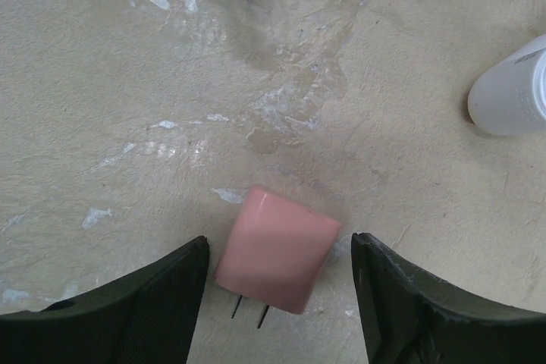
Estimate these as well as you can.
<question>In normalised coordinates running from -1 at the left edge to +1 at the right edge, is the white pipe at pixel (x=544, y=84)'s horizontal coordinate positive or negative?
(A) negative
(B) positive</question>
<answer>B</answer>
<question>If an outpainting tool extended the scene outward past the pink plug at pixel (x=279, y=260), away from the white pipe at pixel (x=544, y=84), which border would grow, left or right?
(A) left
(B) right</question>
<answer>A</answer>
